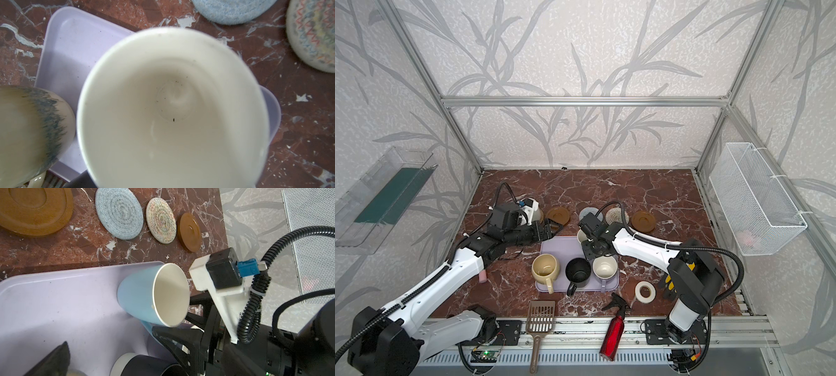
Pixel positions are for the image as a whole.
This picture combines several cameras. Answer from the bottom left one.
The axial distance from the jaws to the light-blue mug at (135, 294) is 13 cm.
